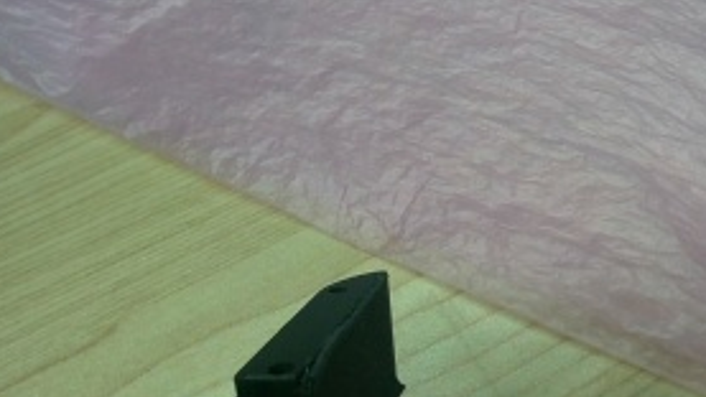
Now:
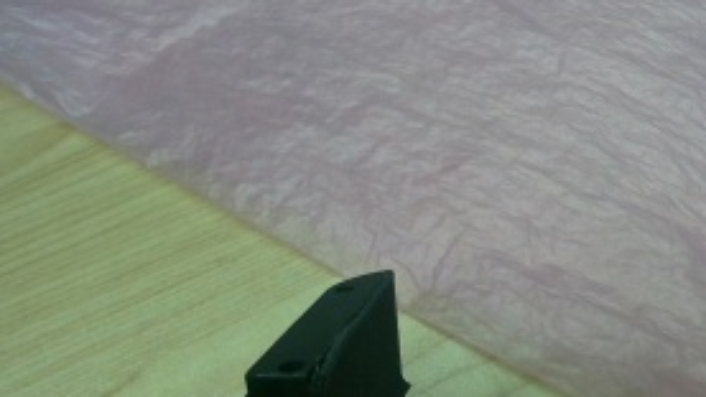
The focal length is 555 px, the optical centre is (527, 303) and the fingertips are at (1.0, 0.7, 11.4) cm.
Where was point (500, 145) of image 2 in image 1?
[462, 100]
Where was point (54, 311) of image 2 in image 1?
[34, 275]
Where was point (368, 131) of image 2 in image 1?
[335, 94]
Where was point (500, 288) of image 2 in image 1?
[464, 228]
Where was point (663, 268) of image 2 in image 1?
[618, 201]
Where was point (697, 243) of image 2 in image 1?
[650, 177]
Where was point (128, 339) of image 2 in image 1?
[104, 297]
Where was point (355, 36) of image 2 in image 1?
[320, 8]
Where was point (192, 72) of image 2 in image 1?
[164, 50]
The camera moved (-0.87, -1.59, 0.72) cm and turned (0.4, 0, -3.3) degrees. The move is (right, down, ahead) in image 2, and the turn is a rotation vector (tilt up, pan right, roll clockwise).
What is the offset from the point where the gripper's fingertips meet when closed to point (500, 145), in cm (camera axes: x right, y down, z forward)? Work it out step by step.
In image 1: (462, 100)
Lens distortion: small
Corrected for the turn = (462, 100) rotated by (-0.4, 0, 3.3) degrees = (474, 101)
Shift in y = 101 - 145 = -44 px
Pixels from centre = 101 - 303 = -202 px
Depth = (focal length * move down - pixels from centre * move ahead) / shift = (555 * (-1.59) - (-202) * 0.72) / (-44) = (-882.45 - (-145.44)) / (-44) = -737.01 / (-44) = 16.8 cm
Right of the camera = (x - centre x) * depth / focal length = (500 - 527) * 16.8 / 555 = -0.8 cm
Down from the camera = (y - centre y) * depth / focal length = (145 - 303) * 16.8 / 555 = -4.8 cm
Offset = (right, down, depth) - fingertips = (-0.8, -4.8, 16.8) - (1.0, 0.7, 11.4) = (-1.8, -5.5, 5.4) cm
Between the fingers? no
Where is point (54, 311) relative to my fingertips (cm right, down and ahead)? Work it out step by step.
In image 1: (34, 275)
Lens distortion: small
Corrected for the turn = (34, 275) rotated by (-0.4, 0, 3.3) degrees = (37, 251)
Shift in y = 251 - 311 = -60 px
Pixels from centre = 251 - 303 = -52 px
Depth = (focal length * move down - pixels from centre * move ahead) / shift = (555 * (-1.59) - (-52) * 0.72) / (-60) = (-882.45 - (-37.44)) / (-60) = -845.01 / (-60) = 14.1 cm
Right of the camera ≈ -12.2 cm
Down from the camera ≈ 0.2 cm
Offset = (right, down, depth) - fingertips = (-12.2, 0.2, 14.1) - (1.0, 0.7, 11.4) = (-13.2, -0.5, 2.7) cm
Between the fingers? no
